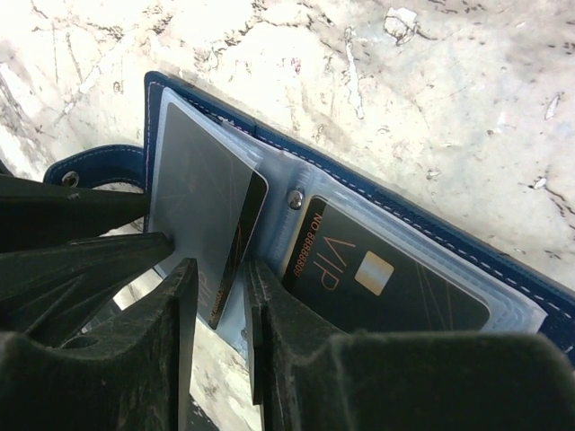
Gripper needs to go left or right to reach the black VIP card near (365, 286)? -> For the black VIP card near (365, 286), it's right.
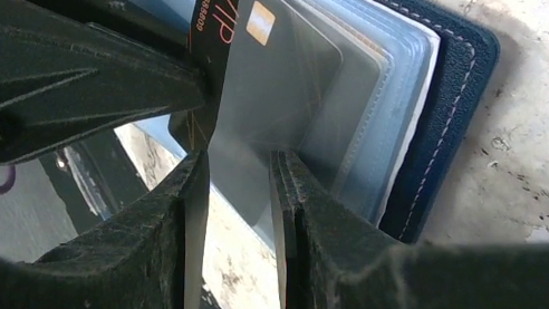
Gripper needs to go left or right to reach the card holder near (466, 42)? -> For the card holder near (466, 42), it's right.
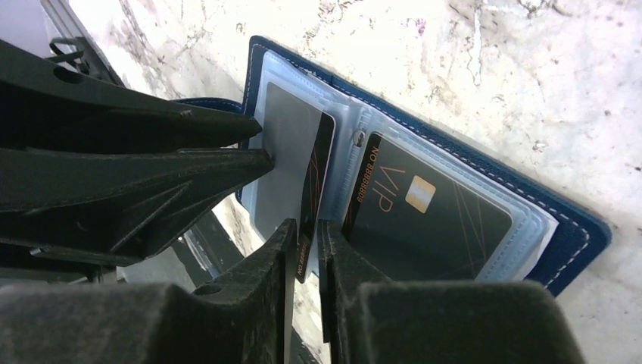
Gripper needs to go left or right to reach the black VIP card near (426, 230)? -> For the black VIP card near (426, 230), it's right.
